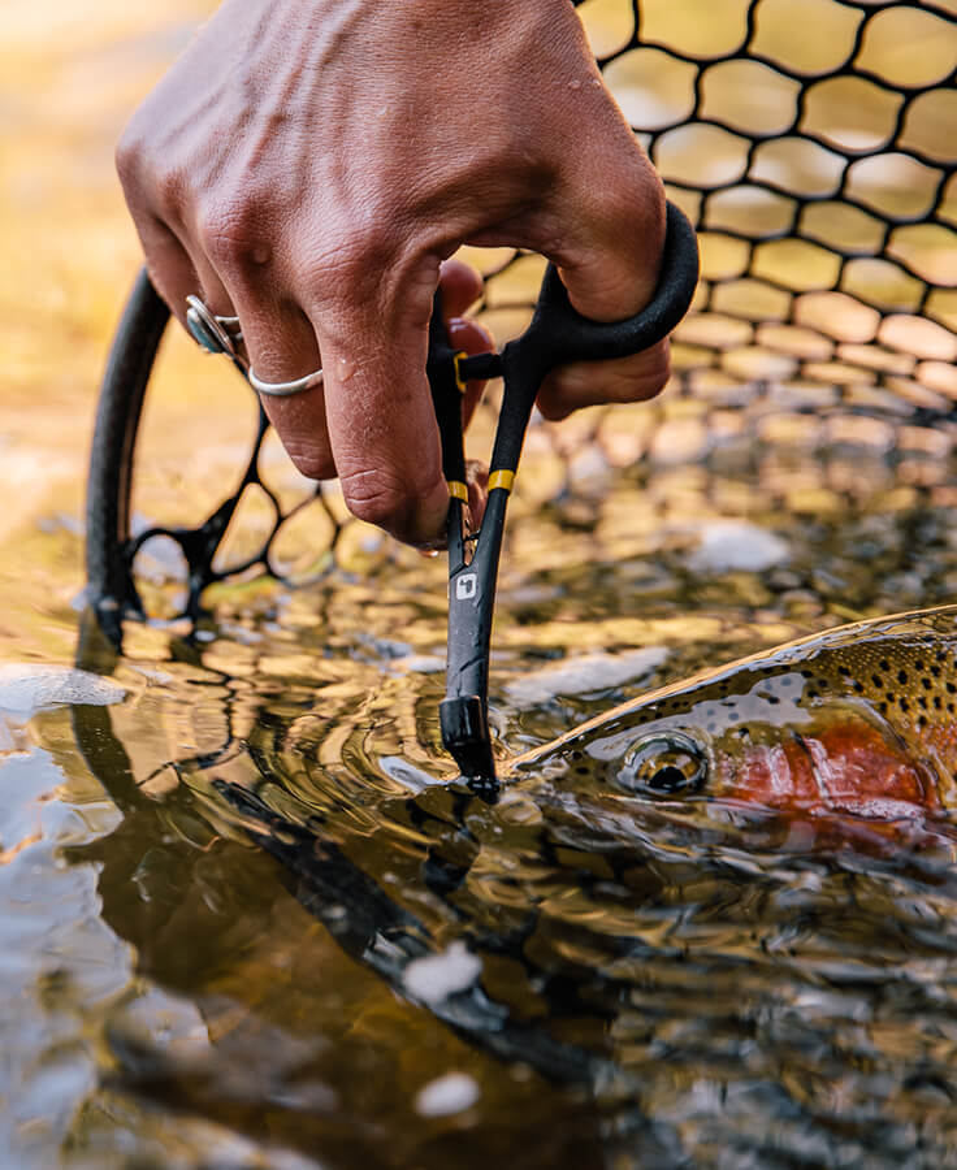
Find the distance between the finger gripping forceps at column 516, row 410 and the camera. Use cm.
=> 42.5
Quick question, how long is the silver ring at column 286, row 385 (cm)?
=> 1.6
